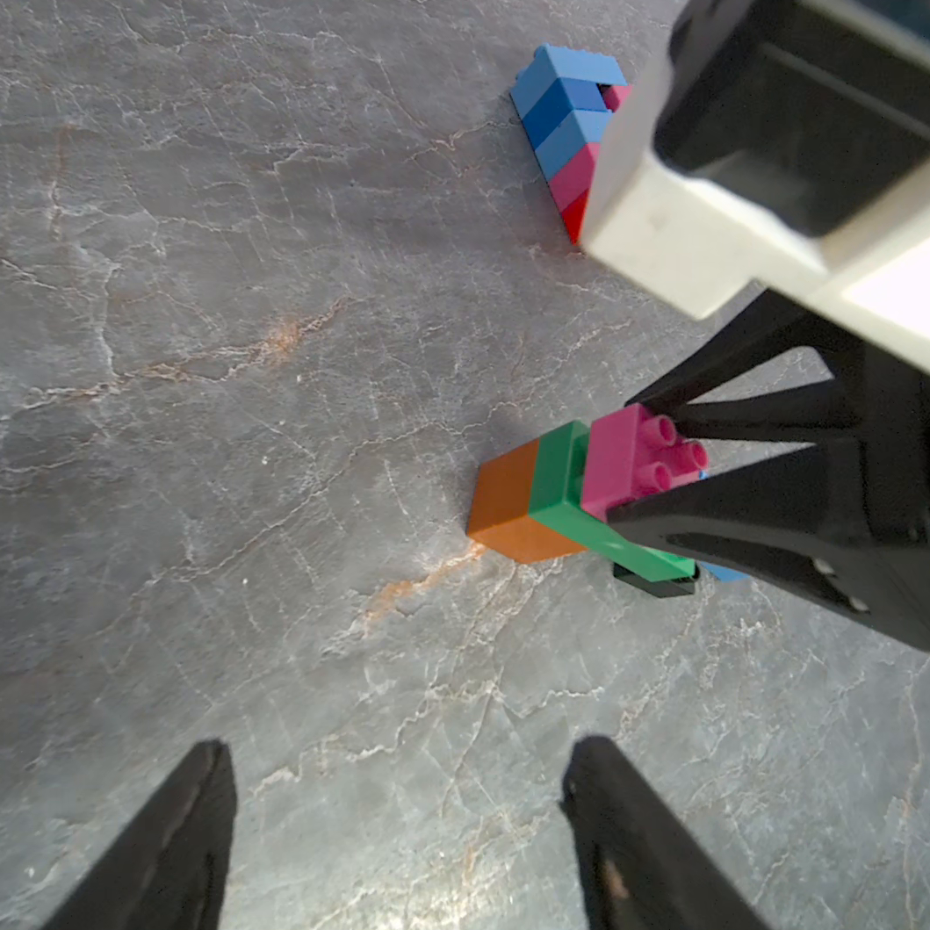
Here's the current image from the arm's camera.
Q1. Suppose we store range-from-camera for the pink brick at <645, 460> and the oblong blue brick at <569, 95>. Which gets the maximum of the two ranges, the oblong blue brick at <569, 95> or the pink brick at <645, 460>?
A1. the oblong blue brick

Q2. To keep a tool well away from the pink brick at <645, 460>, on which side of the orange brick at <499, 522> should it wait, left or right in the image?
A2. left

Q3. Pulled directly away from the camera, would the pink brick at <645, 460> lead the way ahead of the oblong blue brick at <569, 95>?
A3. no

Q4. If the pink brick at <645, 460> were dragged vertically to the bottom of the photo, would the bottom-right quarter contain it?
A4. yes

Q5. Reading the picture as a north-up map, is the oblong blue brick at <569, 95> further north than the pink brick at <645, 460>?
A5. yes

